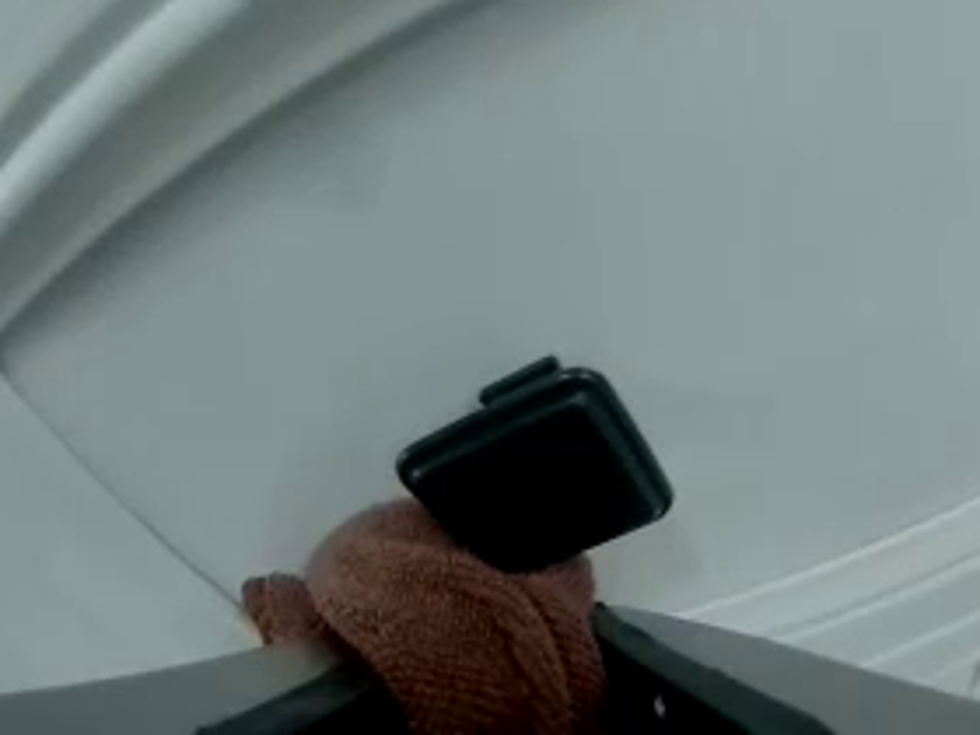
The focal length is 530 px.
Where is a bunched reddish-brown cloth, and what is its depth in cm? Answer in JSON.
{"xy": [432, 575], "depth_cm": 6.9}
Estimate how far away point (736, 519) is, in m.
0.10
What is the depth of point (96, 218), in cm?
6.2
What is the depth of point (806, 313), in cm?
7.3
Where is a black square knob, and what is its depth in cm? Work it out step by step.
Pixel: (533, 467)
Edges: (441, 526), (631, 421)
Size in the image = sqrt((631 - 441)^2 + (526 - 421)^2) = 217 px
Actual size ≈ 3.0 cm
Distance from the camera = focal length * actual size / size in the image = 530 * 3.0 / 217 = 7.3 cm
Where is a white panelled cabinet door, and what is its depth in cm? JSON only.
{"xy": [708, 162], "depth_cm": 6.2}
